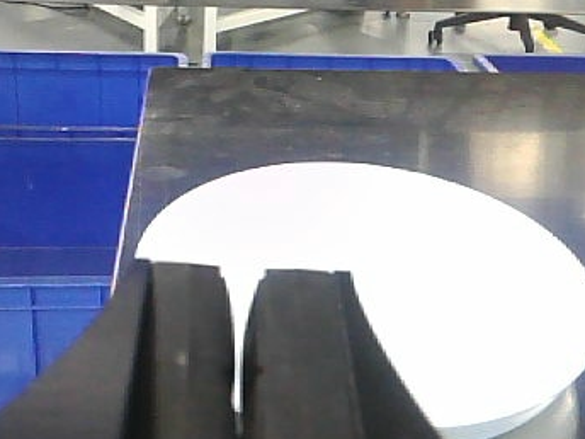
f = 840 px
Tell me if the point at <252, 359> is beyond 4 centimeters from the camera. Write 1 for yes and 0 for no.

1

How far are the point at <570, 136> and the point at <252, 359> from each other (cm)? Digits only.

48.5

Guess how far the point at <267, 349> is from the lens. Report lengths in cm. Digits only.

9.4

Along the optical axis, what's the offset from the point at <514, 194> to the point at <2, 218> (cm)? Digits only.

63.4

From the camera's point of view, which is nearer: the point at <378, 218> or the point at <475, 148>?

point at <378, 218>

